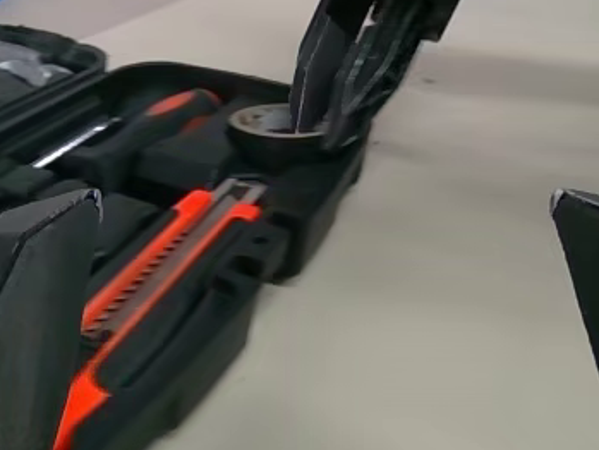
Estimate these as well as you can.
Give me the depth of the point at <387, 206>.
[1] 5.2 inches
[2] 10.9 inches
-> [2]
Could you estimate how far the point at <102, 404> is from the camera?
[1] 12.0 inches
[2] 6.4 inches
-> [2]
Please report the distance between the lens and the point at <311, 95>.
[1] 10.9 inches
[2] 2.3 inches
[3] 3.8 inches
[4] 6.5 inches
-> [1]
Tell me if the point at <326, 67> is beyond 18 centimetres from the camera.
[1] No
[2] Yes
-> [2]
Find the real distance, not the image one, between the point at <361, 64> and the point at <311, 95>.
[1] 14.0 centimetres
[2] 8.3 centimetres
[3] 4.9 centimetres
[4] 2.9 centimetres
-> [4]
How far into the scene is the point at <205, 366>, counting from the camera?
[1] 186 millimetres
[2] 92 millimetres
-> [1]
